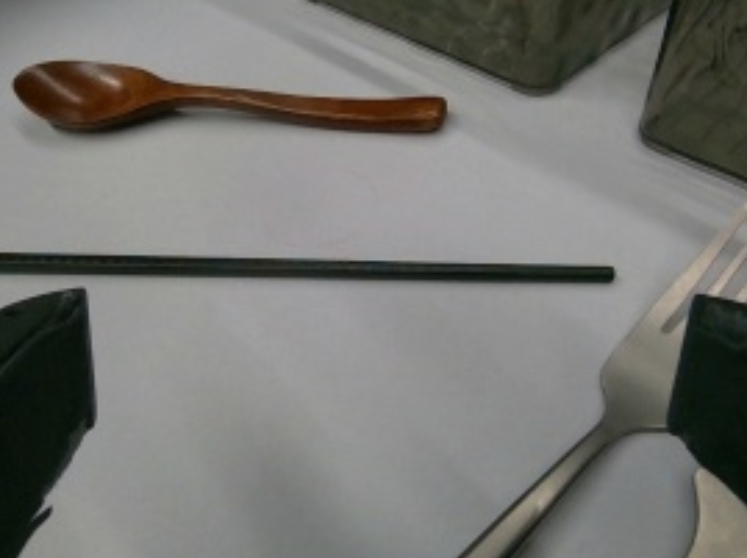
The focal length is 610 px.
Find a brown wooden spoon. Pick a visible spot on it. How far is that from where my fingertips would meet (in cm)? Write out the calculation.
Where the fingertips would meet: pixel (366, 298), depth ≈ 11.2 cm
Brown wooden spoon: pixel (87, 95), depth ≈ 24.5 cm
Ahead = object depth - fingertip depth = 24.5 - 11.2 = 13.3 cm
Right of the fingertips ≈ -10.3 cm
Down from the fingertips ≈ -7.5 cm
Total distance = √(ahead² + right² + down²) = √(13.3² + (-10.3)² + (-7.5)²) = 18.4 cm
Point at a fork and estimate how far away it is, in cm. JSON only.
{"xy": [640, 367], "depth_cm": 14.6}
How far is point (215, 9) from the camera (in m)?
0.315
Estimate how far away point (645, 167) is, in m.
0.191
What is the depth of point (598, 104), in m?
0.215
